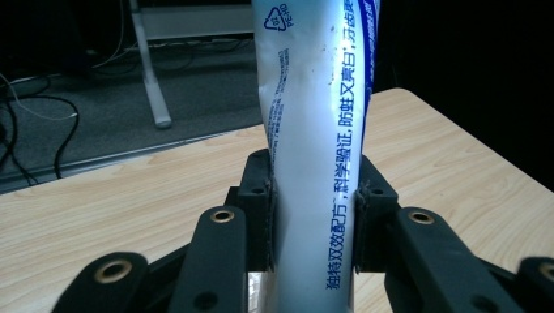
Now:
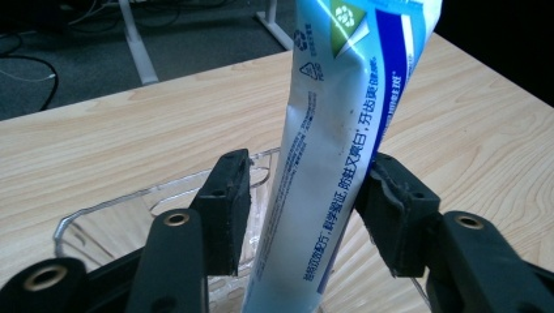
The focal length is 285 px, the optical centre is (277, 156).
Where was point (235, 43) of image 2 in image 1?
[244, 86]
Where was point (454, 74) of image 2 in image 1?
[434, 139]
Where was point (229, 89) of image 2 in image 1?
[233, 154]
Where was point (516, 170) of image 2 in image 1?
[486, 233]
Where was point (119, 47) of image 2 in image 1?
[136, 88]
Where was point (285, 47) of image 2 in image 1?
hidden
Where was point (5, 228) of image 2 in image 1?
[44, 281]
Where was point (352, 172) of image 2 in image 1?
moved
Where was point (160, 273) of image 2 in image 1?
on the gripper
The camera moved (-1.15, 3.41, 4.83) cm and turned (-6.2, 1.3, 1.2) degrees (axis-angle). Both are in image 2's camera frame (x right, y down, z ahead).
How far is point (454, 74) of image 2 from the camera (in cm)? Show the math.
Match in image 1: (434, 139)
Lens distortion: small
Without the rotation = (434, 139) rotated by (6.2, -1.3, -1.2) degrees = (427, 105)
Shift in y = 105 − 74 = 31 px
Pixels from centre = 105 − 156 = -51 px
Depth = (focal length × move down − pixels from centre × move ahead) / shift = (285 × 3.41 − (-51) × 4.83) / 31 = (971.85 − (-246.33)) / 31 = 1218.18 / 31 = 39.3 cm
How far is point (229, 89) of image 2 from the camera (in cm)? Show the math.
Match in image 1: (233, 154)
Lens distortion: small
Without the rotation = (233, 154) rotated by (6.2, -1.3, -1.2) degrees = (226, 124)
Shift in y = 124 − 89 = 35 px
Pixels from centre = 124 − 156 = -32 px
Depth = (focal length × move down − pixels from centre × move ahead) / shift = (285 × 3.41 − (-32) × 4.83) / 35 = (971.85 − (-154.56)) / 35 = 1126.41 / 35 = 32.2 cm
